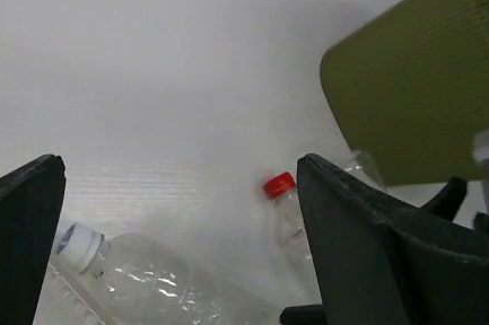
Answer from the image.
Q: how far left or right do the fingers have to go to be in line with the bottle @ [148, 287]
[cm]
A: left 3.5
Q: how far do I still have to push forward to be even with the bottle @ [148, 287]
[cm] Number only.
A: 3.5
